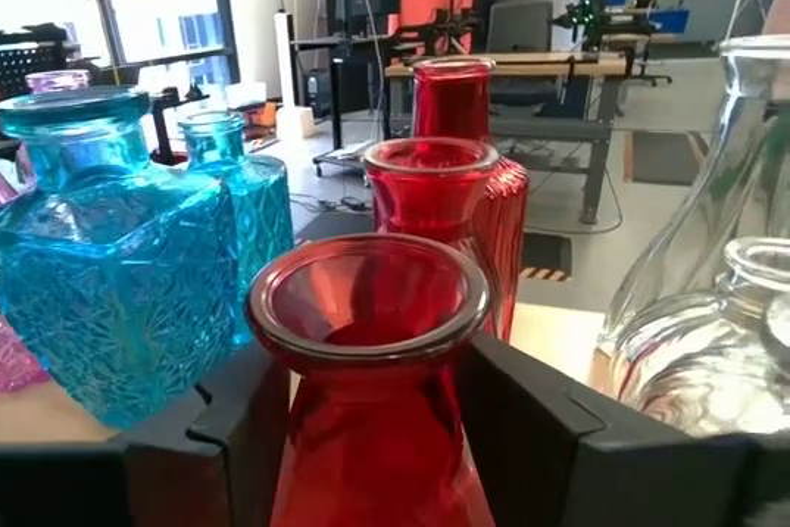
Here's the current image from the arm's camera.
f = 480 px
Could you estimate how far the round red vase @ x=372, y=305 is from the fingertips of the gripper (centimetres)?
1.1 cm
